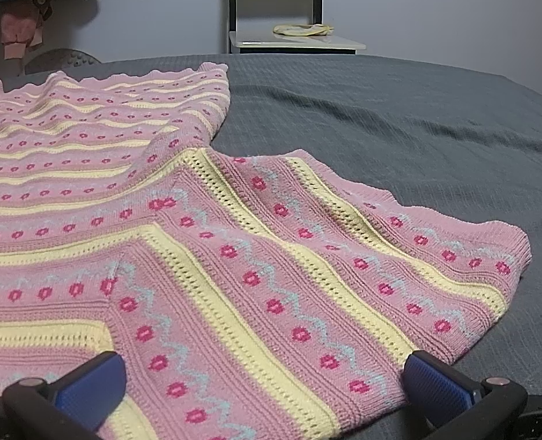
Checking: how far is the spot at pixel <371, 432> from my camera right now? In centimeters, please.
12.7 centimeters.
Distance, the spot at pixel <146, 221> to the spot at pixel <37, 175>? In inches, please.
5.1 inches or so.
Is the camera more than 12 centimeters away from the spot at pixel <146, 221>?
yes
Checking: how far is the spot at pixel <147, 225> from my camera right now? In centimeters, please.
I'd estimate 20.5 centimeters.
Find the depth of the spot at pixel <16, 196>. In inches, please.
About 9.9 inches.
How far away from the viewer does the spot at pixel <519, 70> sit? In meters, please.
About 1.768 meters.
